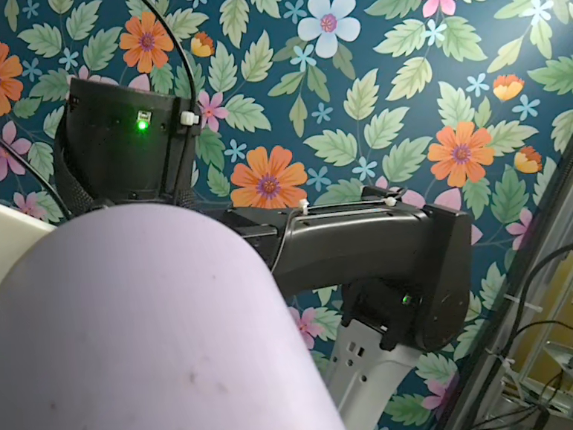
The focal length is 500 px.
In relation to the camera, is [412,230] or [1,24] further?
[1,24]

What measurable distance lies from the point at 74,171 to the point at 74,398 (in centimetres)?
19.4

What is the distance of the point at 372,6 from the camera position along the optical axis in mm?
826

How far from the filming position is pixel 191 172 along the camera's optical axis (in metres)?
0.289

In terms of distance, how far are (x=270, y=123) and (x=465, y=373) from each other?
46.9 cm

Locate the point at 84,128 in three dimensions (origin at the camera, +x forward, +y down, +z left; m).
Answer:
(0.239, -0.041, 0.102)

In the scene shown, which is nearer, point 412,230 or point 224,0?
point 412,230

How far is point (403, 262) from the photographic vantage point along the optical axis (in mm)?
444

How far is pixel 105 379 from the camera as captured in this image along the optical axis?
0.076 metres

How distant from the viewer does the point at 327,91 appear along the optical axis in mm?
825

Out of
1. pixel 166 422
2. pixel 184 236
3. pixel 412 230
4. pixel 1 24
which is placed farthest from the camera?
pixel 1 24

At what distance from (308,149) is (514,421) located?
1.605 ft

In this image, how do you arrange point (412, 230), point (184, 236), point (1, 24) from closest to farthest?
point (184, 236)
point (412, 230)
point (1, 24)

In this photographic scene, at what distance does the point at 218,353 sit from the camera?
0.275ft

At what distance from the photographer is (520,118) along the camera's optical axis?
848mm

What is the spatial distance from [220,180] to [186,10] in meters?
0.256

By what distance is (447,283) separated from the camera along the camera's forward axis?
0.464 m

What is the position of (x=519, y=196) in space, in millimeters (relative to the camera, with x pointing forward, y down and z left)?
(853, -19, -322)

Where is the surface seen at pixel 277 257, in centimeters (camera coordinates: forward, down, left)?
(32.3, 2.6, 0.9)

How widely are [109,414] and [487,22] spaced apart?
0.870 meters

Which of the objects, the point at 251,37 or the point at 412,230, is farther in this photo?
the point at 251,37

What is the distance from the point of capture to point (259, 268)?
122mm

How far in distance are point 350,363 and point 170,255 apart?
1.347 feet
